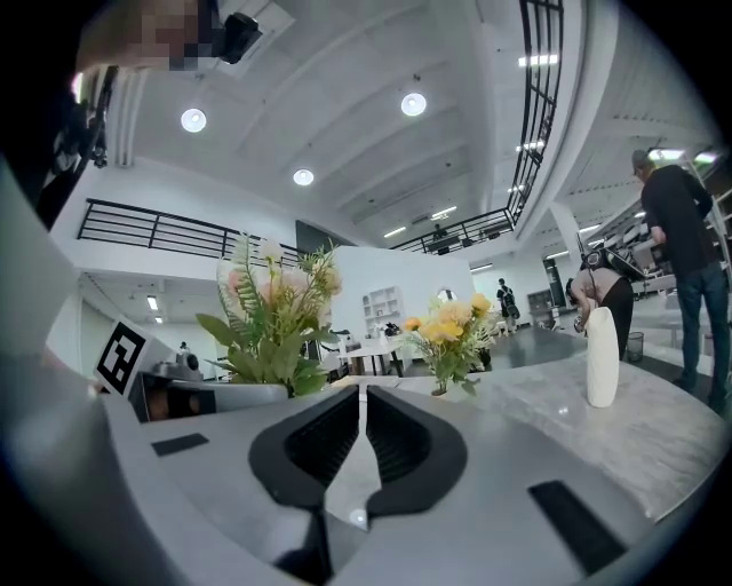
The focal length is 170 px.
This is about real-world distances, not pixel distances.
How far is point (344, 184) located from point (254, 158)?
3.017m

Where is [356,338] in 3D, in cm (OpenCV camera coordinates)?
(-24.1, 105.6, 450.2)

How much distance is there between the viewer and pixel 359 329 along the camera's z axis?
175.91 inches

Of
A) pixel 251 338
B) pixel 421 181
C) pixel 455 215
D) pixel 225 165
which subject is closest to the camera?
pixel 251 338

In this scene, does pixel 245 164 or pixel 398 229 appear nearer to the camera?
pixel 245 164

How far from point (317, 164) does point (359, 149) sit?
1343 millimetres

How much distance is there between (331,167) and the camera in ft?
15.142

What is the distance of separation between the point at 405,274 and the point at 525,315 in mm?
4214

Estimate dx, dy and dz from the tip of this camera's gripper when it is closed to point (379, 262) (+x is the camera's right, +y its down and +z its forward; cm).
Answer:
(36.0, -97.0, 427.5)

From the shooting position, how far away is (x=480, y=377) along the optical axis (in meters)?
0.601

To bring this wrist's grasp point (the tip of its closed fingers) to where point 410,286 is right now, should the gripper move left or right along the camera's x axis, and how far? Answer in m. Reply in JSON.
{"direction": "right", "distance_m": 1.051}

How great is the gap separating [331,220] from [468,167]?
220.32 inches

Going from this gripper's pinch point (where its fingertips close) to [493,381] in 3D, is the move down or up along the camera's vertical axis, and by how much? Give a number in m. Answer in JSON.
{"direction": "down", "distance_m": 0.259}

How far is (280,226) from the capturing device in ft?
16.553

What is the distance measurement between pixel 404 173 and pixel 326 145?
9.208 feet

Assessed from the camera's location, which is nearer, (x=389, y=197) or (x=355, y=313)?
(x=355, y=313)

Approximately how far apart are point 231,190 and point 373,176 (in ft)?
15.052

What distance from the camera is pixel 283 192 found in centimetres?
497.1

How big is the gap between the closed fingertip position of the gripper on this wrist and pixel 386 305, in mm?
4103

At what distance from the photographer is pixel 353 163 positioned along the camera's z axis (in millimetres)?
4635

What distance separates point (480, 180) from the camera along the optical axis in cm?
496.4

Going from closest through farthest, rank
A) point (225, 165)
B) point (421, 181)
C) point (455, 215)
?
point (225, 165) → point (421, 181) → point (455, 215)

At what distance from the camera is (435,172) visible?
16.930 ft

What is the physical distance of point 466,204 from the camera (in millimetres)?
6559

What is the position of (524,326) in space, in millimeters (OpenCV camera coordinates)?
(4966, 887, 4248)

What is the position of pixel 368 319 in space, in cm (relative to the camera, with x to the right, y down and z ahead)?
(8.7, 55.0, 436.7)

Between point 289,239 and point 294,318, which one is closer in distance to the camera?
point 294,318
